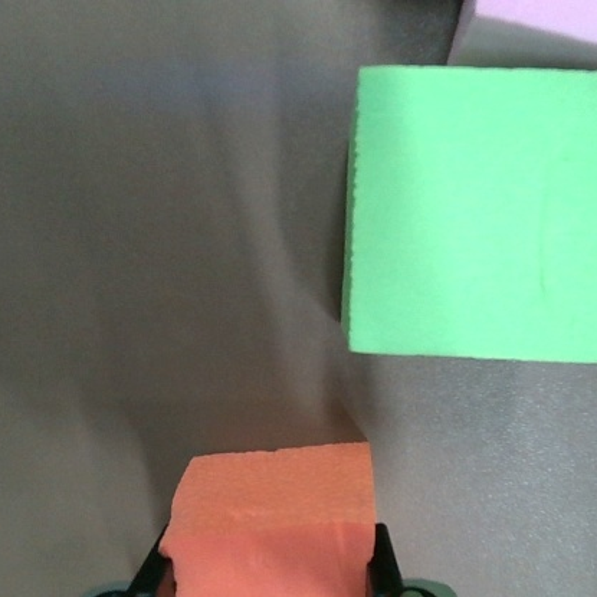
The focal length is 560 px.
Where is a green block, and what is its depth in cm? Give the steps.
Pixel: (494, 213)
Edges: (488, 359), (502, 69)
Apparent span = sqrt((502 - 488)^2 + (359 - 69)^2) = 290 px
Actual span ≈ 6.0 cm
Distance = focal length * actual span / apparent span = 560 * 6.0 / 290 = 11.6 cm
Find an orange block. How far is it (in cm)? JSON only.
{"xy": [269, 561], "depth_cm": 13.1}
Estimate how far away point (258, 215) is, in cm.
17.7
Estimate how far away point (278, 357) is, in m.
0.181
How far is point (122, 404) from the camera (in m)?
0.187
